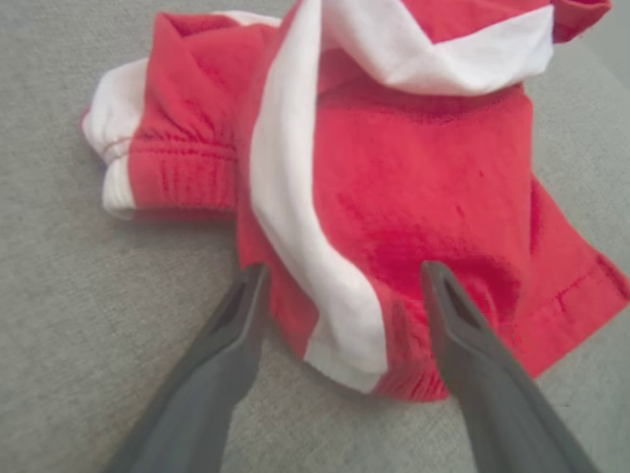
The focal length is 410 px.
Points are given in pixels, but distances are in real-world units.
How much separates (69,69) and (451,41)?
13.9 cm

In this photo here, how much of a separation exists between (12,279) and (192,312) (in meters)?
0.047

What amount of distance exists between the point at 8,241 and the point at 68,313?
27 mm

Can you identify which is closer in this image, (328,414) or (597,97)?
(328,414)

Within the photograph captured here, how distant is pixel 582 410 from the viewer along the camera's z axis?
17.9 centimetres

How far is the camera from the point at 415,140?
14.1cm

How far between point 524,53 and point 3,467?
0.650 feet

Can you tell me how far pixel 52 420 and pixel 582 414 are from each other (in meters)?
0.206

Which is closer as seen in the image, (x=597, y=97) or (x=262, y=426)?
(x=262, y=426)

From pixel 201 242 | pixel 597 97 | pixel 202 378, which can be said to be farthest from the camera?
pixel 597 97

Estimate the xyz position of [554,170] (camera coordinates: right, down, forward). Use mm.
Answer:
(162, -45, 263)

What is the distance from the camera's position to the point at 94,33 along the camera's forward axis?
172mm

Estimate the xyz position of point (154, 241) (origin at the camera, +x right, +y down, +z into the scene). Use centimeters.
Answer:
(-5.1, 0.2, 13.6)

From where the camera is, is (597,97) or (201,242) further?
(597,97)

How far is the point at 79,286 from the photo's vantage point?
4.75 inches

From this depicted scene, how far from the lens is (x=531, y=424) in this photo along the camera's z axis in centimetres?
6.0

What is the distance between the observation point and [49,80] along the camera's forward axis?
15.2 cm

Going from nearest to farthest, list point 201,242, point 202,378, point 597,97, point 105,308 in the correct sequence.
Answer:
point 202,378
point 105,308
point 201,242
point 597,97

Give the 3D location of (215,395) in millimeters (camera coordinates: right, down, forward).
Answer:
(-17, 28, 74)

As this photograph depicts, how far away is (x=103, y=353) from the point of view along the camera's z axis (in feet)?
0.376

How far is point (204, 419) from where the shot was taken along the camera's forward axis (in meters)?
0.069

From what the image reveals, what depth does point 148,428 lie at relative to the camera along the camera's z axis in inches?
2.56

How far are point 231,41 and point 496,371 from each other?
12.4 cm
